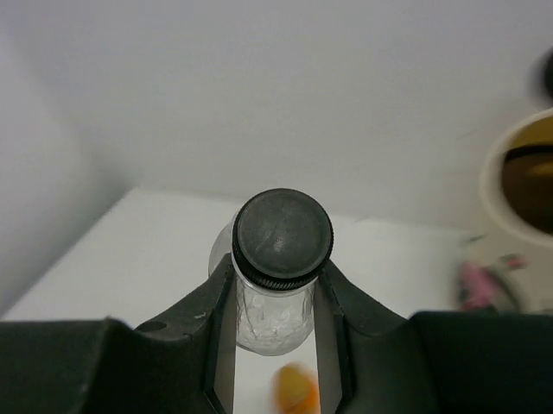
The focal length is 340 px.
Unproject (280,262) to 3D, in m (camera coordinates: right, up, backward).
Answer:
(0.000, -0.015, -0.093)

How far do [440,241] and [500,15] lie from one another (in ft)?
1.203

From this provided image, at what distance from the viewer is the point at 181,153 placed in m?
0.817

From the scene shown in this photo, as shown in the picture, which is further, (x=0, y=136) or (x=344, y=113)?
(x=0, y=136)

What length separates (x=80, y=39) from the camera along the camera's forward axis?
69.2cm

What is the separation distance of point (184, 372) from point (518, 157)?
1.460ft

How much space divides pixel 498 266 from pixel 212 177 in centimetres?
63.0

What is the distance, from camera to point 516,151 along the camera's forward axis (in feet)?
1.255

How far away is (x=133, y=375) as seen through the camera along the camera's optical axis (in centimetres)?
4.8

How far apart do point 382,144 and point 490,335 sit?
0.597m

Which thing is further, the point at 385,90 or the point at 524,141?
the point at 385,90

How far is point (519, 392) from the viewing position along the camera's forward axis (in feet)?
0.098

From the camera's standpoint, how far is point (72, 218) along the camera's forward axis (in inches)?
36.89

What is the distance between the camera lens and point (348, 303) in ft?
0.294

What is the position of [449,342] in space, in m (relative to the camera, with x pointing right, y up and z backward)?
(0.017, -0.013, -0.033)

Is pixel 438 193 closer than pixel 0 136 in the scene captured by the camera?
Yes

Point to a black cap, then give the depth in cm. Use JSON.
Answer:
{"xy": [282, 234], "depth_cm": 9.6}

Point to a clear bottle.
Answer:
[270, 323]

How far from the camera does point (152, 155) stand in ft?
2.840
